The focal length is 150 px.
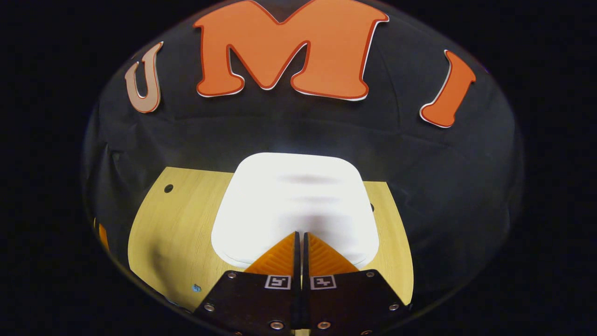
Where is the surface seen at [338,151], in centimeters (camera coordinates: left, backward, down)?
(-11.0, -40.9, -6.5)

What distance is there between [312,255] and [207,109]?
36.7cm

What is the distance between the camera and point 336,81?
21.9 centimetres

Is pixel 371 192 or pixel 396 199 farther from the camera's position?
pixel 396 199

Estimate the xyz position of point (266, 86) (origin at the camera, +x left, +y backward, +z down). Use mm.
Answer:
(60, -229, -179)

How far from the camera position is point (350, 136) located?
1.150 feet

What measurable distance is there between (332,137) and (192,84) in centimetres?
36.1

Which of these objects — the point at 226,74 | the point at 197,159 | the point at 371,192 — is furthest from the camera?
the point at 371,192

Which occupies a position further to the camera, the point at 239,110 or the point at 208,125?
the point at 208,125

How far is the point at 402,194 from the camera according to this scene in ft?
1.829

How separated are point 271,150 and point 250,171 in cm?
19.4

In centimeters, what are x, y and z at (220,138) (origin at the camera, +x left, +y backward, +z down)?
(22.0, -36.8, -10.6)

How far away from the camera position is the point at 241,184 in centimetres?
21.2

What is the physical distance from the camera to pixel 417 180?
477 millimetres

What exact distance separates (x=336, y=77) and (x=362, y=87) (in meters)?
0.056

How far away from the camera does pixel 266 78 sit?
213mm

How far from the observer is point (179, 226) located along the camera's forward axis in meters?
0.357

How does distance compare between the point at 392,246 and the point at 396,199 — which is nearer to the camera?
the point at 392,246

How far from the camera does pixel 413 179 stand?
19.27 inches

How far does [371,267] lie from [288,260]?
1.304 ft

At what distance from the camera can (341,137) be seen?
35.6 cm

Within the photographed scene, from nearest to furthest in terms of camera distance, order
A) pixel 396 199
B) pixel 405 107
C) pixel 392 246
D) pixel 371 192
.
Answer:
pixel 405 107 → pixel 392 246 → pixel 371 192 → pixel 396 199

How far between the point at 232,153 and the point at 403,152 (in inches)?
21.04
